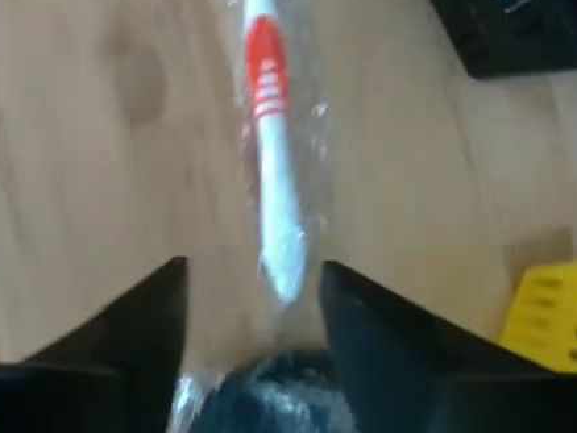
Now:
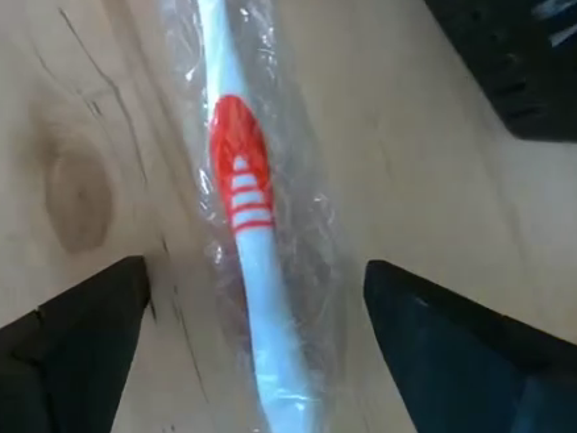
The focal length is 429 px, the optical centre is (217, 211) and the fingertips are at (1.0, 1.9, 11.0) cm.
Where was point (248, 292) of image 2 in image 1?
[262, 164]
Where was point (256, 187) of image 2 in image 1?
[276, 84]
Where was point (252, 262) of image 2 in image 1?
[268, 140]
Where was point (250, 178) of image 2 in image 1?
[273, 77]
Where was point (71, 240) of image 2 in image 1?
[132, 114]
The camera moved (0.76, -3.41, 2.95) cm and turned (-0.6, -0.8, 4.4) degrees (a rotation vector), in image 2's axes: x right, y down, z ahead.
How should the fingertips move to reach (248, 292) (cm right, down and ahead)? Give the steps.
In image 1: (262, 164)
Lens distortion: small
Corrected for the turn = (262, 164) rotated by (0.6, 0.8, -4.4) degrees = (264, 156)
Parallax in y = 156 − 292 = -136 px
Pixels from centre = 156 − 211 = -55 px
Depth = (focal length × move down − pixels from centre × move ahead) ÷ parallax = (429 × (-3.41) − (-55) × 2.95) ÷ (-136) = (-1462.89 − (-162.25)) ÷ (-136) = -1300.64 ÷ (-136) = 9.6 cm
Right of the camera = (x − centre x) × depth ÷ focal length = (248 − 217) × 9.6 ÷ 429 = 0.7 cm
Down from the camera = (y − centre y) × depth ÷ focal length = (292 − 211) × 9.6 ÷ 429 = 1.8 cm
Offset = (right, down, depth) − fingertips = (0.7, 1.8, 9.6) − (1.0, 1.9, 11.0) = (-0.3, -0.1, -1.4) cm
If I closed now, would that point be between the fingertips? yes
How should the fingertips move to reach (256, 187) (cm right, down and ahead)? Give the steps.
In image 1: (276, 84)
Lens distortion: small
Corrected for the turn = (276, 84) rotated by (0.6, 0.8, -4.4) degrees = (272, 74)
Parallax in y = 74 − 187 = -113 px
Pixels from centre = 74 − 211 = -137 px
Depth = (focal length × move down − pixels from centre × move ahead) ÷ parallax = (429 × (-3.41) − (-137) × 2.95) ÷ (-113) = (-1462.89 − (-404.15)) ÷ (-113) = -1058.74 ÷ (-113) = 9.4 cm
Right of the camera = (x − centre x) × depth ÷ focal length = (256 − 217) × 9.4 ÷ 429 = 0.9 cm
Down from the camera = (y − centre y) × depth ÷ focal length = (187 − 211) × 9.4 ÷ 429 = -0.5 cm
Offset = (right, down, depth) − fingertips = (0.9, -0.5, 9.4) − (1.0, 1.9, 11.0) = (-0.1, -2.4, -1.6) cm
If I closed now, would that point be between the fingertips? no
